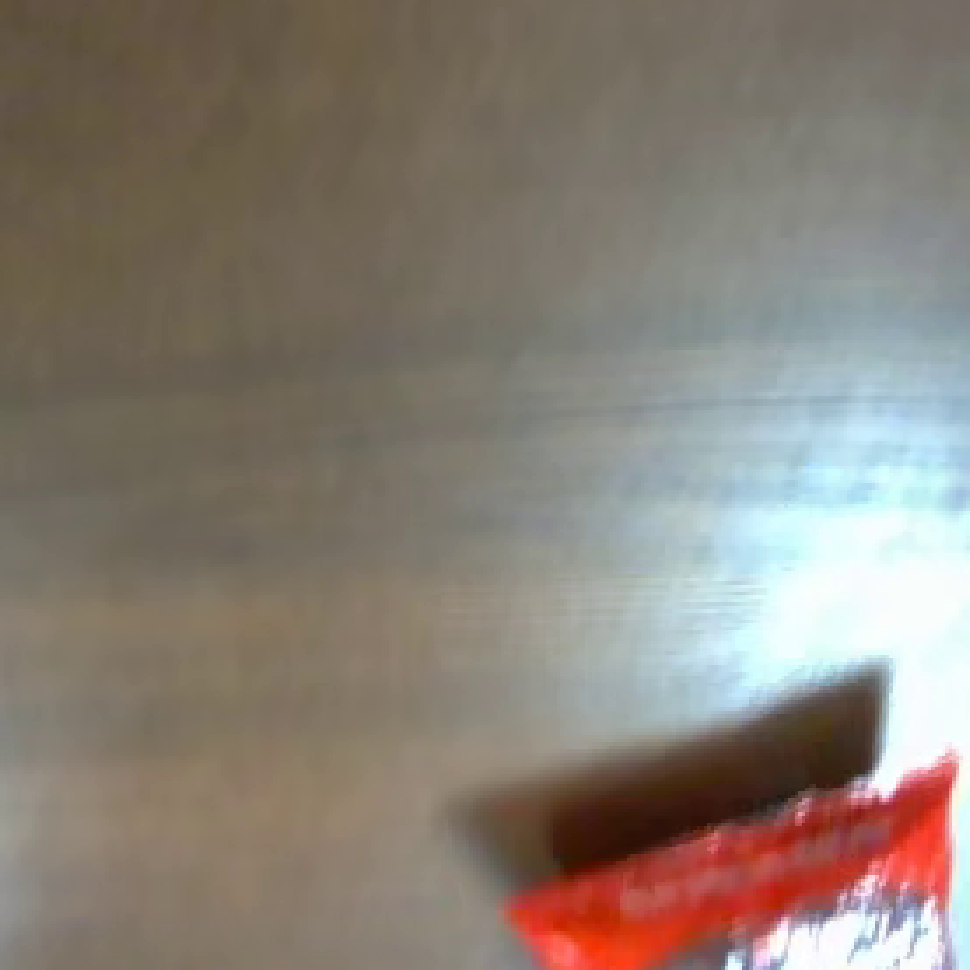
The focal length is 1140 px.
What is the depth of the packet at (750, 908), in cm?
27.1
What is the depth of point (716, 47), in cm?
20.7
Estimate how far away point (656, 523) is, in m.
0.25
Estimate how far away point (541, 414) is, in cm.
23.3
